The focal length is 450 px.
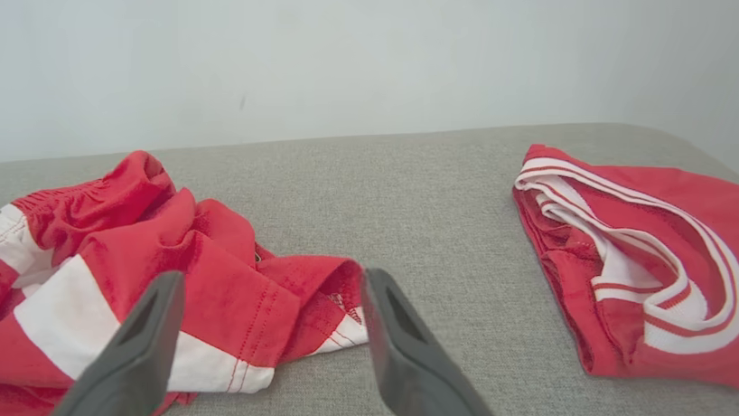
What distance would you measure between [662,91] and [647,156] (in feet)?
0.897

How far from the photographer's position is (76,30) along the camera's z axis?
0.547 metres

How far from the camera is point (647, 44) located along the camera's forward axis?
62.2cm

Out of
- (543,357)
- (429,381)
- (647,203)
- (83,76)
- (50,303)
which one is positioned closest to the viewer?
(429,381)

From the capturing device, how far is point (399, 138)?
0.466 m

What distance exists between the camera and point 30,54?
0.552 metres

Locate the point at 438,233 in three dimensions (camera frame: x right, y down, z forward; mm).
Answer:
(45, 18, 305)

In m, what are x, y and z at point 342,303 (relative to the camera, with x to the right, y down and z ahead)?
(-0.013, 0.049, 0.226)

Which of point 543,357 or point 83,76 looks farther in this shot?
point 83,76

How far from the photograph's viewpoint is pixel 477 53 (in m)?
0.610

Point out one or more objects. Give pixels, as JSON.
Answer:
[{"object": "jersey", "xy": [667, 273]}]

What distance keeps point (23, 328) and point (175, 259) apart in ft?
0.239

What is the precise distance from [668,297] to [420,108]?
0.472 meters

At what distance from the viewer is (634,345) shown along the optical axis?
8.26 inches

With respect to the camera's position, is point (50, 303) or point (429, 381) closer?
point (429, 381)

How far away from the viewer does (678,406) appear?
206 millimetres

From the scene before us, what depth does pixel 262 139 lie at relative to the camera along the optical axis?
64.0 centimetres

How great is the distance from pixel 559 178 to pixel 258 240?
199mm
